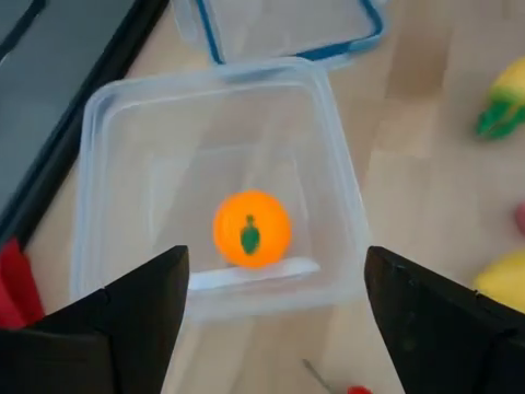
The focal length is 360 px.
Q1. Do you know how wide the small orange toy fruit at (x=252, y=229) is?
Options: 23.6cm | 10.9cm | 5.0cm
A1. 5.0cm

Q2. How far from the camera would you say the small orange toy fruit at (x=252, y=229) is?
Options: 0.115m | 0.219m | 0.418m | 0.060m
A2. 0.219m

